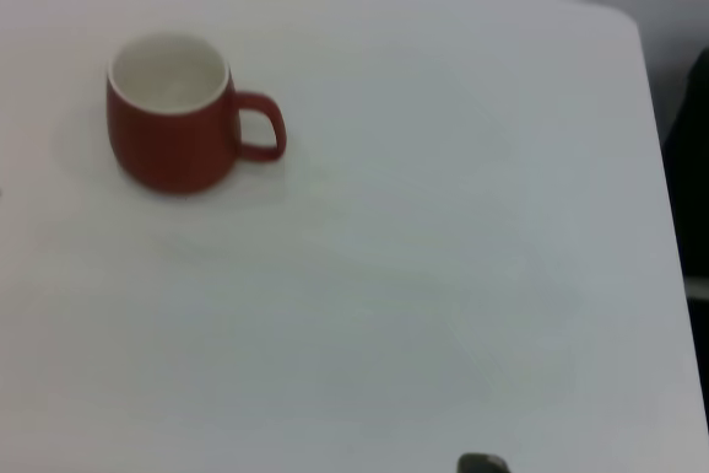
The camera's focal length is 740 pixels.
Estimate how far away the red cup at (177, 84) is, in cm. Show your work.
Physical span ~ 11.2 cm
Endpoints: (157, 33), (216, 180)
Span in pixels = sqrt((216 - 157)**2 + (180 - 33)**2) = 158 px
Depth = focal length * physical span / span in pixels = 740 * 11.2 / 158 = 52.5 cm
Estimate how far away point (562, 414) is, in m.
0.51
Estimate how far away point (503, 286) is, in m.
0.55
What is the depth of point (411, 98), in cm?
63.2
